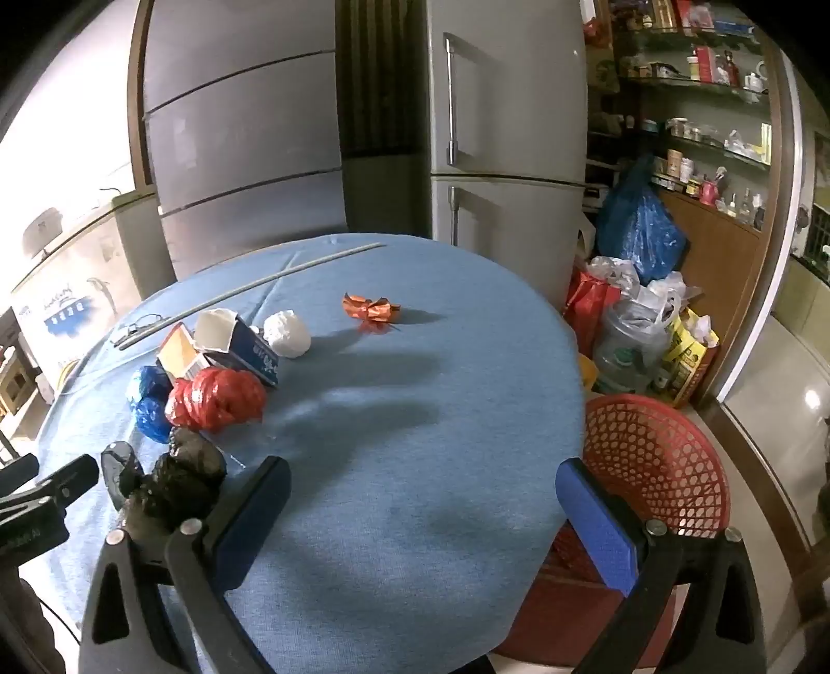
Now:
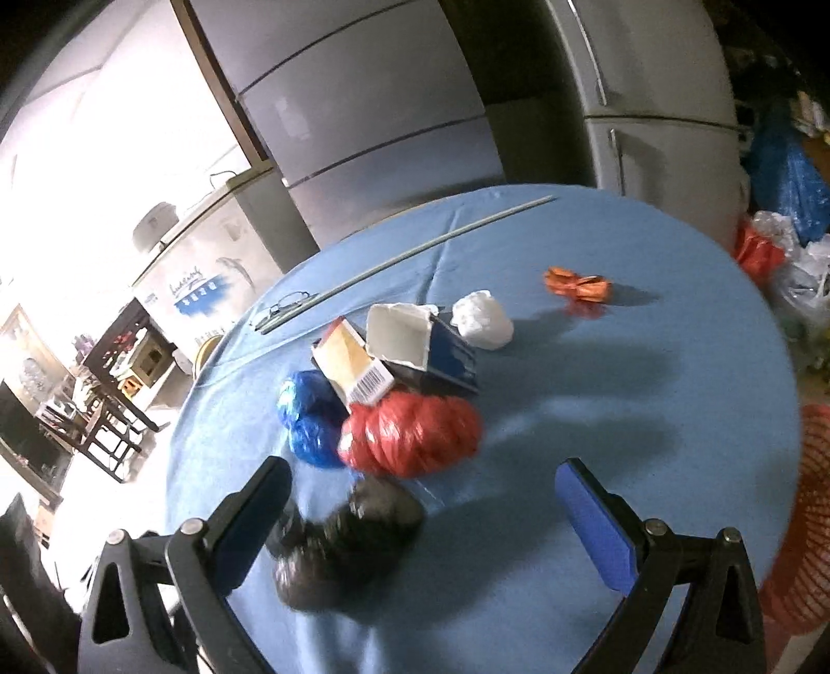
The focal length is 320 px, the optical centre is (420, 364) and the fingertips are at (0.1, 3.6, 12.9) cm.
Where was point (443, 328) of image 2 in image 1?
[248, 330]
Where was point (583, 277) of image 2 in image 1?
[373, 301]
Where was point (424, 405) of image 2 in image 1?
[222, 372]
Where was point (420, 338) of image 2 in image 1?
[228, 332]
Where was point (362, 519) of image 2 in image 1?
[178, 462]
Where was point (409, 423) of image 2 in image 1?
[210, 383]
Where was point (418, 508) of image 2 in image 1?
[221, 461]
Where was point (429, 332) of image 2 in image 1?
[233, 327]
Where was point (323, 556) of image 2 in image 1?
[149, 493]
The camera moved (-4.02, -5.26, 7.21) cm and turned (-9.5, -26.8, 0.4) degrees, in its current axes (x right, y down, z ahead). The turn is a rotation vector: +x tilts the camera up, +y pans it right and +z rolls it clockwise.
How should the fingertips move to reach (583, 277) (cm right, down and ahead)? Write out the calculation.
Same point in image 1: (373, 301)
Lens distortion: too large to triangulate
Depth ~ 26.9 cm
Right of the camera ~ 15.7 cm
Down from the camera ~ -8.3 cm
From the fingertips = (right, down, depth) - fingertips = (15.7, -8.3, 26.9) - (0.1, 3.6, 12.9) = (15.6, -11.9, 14.0) cm
Between the fingers? no
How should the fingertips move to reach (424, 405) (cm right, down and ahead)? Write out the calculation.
Same point in image 1: (222, 372)
Lens distortion: large, but it mostly cancels out here
With the camera's turn undone = (222, 372) rotated by (9.5, 26.8, -0.4) degrees = (392, 321)
Disparity in y = 321 - 405 = -84 px
Pixels from centre = 321 - 364 = -43 px
Depth = (focal length * move down - pixels from centre * move ahead) / disparity = (320 * (-5.26) - (-43) * 7.21) / (-84) = (-1683.2 - (-310.03)) / (-84) = -1373.17 / (-84) = 16.3 cm
Right of the camera = (x - centre x) * depth / focal length = (424 - 420) * 16.3 / 320 = 0.2 cm
Down from the camera = (y - centre y) * depth / focal length = (405 - 364) * 16.3 / 320 = 2.1 cm
From the fingertips = (right, down, depth) - fingertips = (0.2, 2.1, 16.3) - (0.1, 3.6, 12.9) = (0.1, -1.5, 3.4) cm
Between the fingers? no
